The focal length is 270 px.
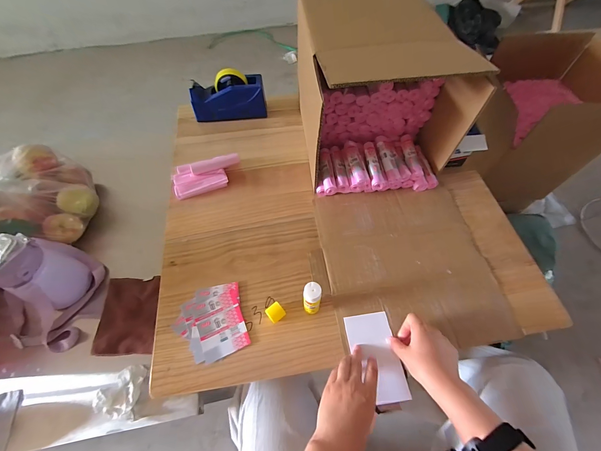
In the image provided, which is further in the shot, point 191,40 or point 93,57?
point 191,40

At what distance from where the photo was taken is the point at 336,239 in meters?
0.594

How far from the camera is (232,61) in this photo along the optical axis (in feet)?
6.105

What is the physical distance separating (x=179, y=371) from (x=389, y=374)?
362 mm

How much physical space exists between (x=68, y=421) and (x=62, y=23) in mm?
2077

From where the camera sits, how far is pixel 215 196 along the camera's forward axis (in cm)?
67.3

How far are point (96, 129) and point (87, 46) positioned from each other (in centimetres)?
46.8

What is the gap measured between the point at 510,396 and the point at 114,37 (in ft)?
7.889

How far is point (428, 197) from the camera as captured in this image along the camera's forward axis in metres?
0.656

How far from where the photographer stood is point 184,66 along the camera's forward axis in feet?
6.149

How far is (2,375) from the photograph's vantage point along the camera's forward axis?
56.1cm

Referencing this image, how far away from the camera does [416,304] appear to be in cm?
52.9

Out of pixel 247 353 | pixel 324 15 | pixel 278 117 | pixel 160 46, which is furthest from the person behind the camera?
pixel 160 46

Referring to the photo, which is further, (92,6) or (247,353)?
(92,6)

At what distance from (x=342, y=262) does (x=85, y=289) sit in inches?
22.46

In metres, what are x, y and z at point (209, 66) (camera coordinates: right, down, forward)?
(-0.621, -1.087, 1.883)

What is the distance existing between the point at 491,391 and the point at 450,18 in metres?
2.381

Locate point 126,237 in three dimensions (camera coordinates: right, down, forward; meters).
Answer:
(-0.437, 0.031, 0.690)

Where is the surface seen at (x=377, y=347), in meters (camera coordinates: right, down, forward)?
(0.136, 0.217, 0.488)

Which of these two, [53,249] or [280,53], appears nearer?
[53,249]

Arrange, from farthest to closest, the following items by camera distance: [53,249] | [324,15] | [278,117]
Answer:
[278,117], [324,15], [53,249]

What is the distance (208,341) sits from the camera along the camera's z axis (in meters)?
0.499

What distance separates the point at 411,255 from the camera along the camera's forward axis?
586 millimetres
